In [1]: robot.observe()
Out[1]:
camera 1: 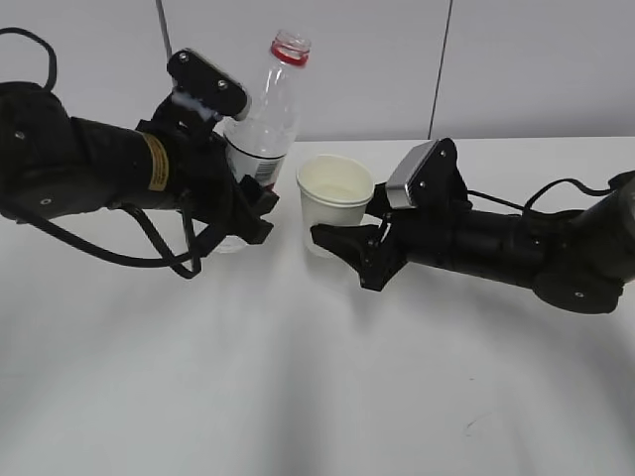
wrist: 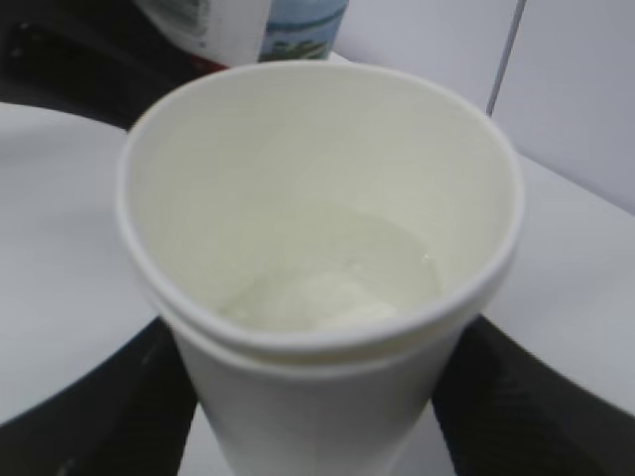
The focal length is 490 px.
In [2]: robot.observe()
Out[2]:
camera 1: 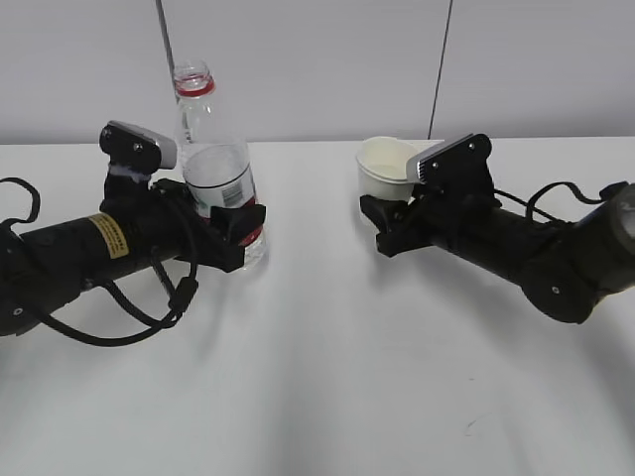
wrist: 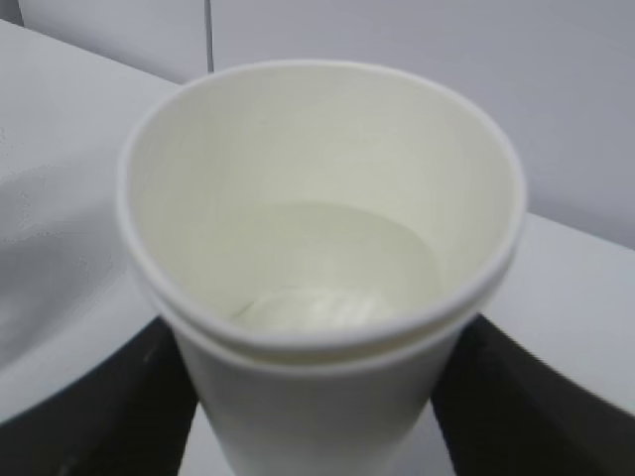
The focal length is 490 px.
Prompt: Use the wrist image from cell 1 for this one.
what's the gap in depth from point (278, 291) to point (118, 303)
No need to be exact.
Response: 13 cm.

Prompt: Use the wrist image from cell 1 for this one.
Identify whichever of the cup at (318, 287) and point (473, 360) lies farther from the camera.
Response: The cup at (318, 287).

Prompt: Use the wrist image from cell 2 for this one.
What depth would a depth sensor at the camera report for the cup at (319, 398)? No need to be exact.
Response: 7 cm.

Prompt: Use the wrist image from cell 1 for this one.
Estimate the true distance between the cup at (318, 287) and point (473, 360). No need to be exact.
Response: 6 cm.

